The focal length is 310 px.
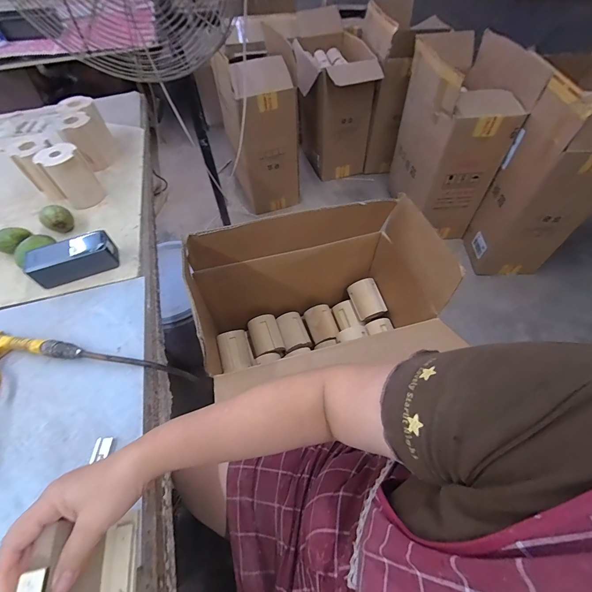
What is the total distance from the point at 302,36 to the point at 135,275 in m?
1.72

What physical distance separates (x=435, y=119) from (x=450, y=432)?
123.5 cm

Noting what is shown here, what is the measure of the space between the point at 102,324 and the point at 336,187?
1.48 m

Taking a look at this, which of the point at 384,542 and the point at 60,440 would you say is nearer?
the point at 384,542

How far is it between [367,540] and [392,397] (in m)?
0.10

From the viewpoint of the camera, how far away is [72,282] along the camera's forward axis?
0.53m

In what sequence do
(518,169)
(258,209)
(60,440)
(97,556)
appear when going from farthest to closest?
(258,209)
(518,169)
(60,440)
(97,556)

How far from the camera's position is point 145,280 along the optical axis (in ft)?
1.79

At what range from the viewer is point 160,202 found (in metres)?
1.72

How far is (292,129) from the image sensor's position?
137.0 centimetres

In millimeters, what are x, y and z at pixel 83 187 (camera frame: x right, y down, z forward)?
(-425, -217, 615)

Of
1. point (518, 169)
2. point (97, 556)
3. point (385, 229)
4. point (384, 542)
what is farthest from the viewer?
point (518, 169)

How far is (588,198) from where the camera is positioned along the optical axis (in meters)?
1.10

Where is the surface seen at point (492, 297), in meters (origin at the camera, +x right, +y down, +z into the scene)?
(0.793, 0.008, 1.239)

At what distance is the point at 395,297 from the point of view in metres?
0.78

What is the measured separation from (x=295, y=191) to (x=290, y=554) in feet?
4.95

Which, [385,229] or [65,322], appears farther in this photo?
[385,229]

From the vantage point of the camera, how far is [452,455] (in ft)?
0.57

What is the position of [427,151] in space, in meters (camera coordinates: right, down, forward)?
(0.509, -0.556, 1.183)

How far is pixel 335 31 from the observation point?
1.59 meters

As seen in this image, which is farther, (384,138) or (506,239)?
(384,138)

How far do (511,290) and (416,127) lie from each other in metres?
0.75

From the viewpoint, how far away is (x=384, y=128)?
5.172 ft
